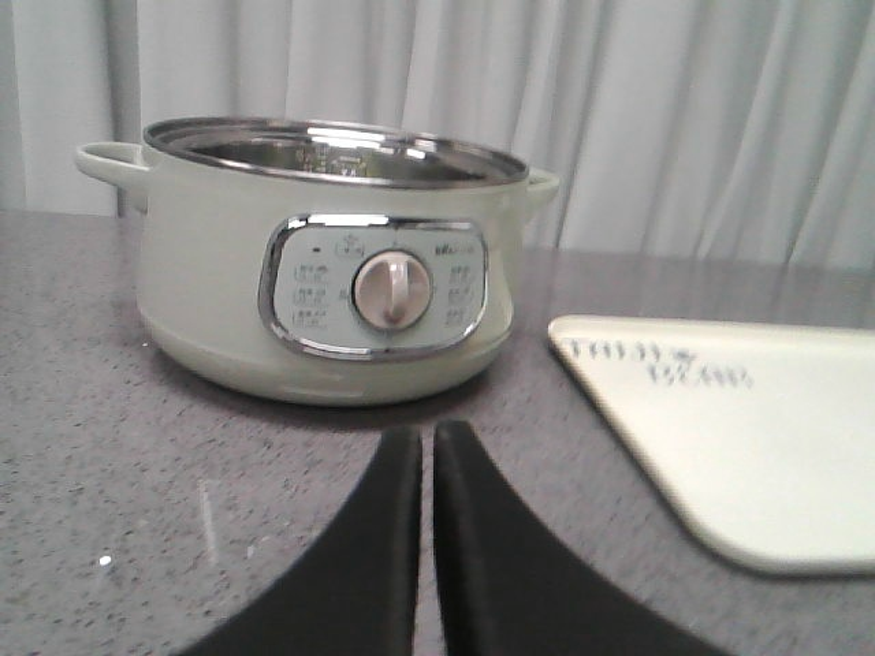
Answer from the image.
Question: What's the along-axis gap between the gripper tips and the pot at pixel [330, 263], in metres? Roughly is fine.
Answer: 0.21 metres

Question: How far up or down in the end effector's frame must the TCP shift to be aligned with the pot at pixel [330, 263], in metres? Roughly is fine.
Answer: down: 0.03 metres

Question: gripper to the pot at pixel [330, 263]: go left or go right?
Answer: left

